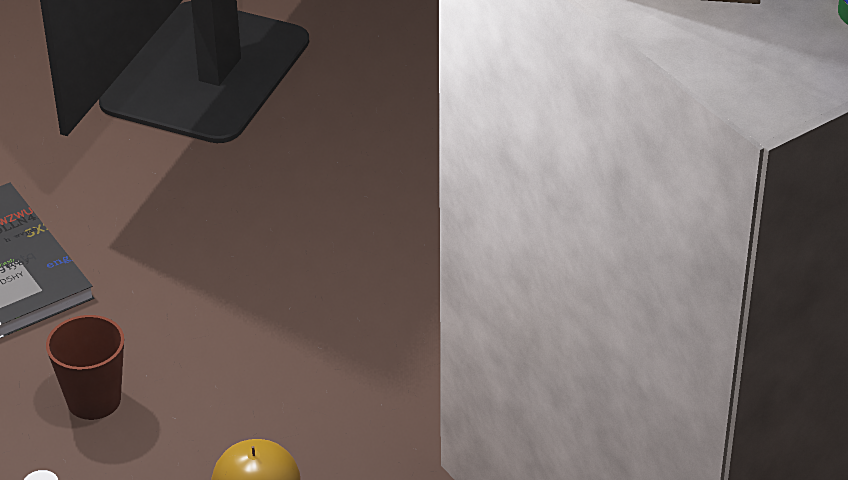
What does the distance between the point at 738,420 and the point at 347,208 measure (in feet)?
2.628

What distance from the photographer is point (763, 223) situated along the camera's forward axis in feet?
4.687

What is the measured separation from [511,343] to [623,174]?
0.952 feet

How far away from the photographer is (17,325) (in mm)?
2141

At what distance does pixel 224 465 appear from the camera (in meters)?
1.921

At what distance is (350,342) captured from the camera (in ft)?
6.980

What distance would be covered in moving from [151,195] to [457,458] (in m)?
0.512

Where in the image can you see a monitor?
(172, 67)

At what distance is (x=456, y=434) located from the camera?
1.950 meters

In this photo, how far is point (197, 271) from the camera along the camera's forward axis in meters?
2.205

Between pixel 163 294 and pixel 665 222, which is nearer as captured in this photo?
pixel 665 222

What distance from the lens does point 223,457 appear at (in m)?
1.931

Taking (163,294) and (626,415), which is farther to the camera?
(163,294)

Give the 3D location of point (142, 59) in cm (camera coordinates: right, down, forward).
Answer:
(-31.4, -20.1, 245.3)

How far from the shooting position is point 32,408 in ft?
6.774

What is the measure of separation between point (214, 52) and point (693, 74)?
1.028 meters

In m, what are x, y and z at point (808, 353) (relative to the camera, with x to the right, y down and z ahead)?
(0.272, 0.080, 1.556)

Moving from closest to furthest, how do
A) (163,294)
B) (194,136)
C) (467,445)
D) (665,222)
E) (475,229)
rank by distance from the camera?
(665,222)
(475,229)
(467,445)
(163,294)
(194,136)
